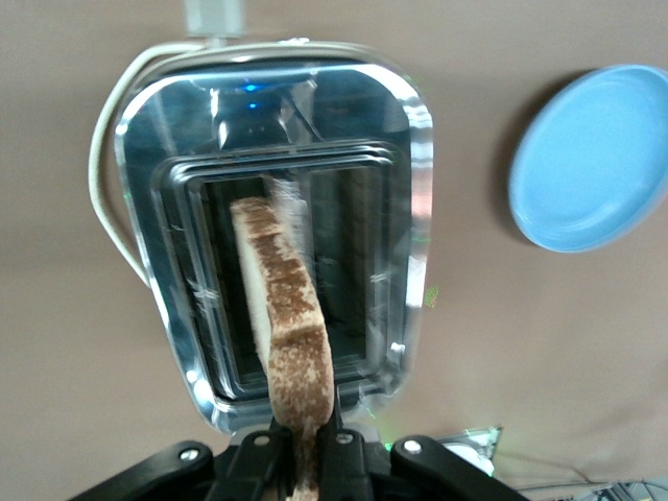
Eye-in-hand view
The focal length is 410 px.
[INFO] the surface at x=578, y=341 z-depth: 23.1 in
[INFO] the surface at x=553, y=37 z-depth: 14.7 in
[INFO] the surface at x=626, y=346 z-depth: 24.2 in
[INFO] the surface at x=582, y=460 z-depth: 29.9 in
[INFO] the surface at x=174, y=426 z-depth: 20.1 in
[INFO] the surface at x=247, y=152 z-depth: 7.4 in
